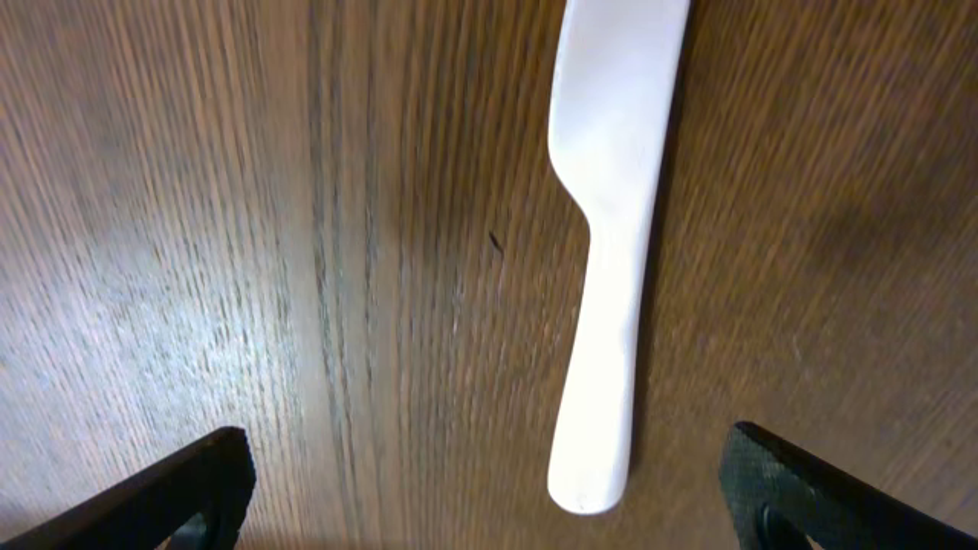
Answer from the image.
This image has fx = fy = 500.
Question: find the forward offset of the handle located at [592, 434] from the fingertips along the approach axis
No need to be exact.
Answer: 3 cm

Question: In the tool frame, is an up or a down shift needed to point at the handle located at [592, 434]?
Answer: down

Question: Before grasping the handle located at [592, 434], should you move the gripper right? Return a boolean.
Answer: true

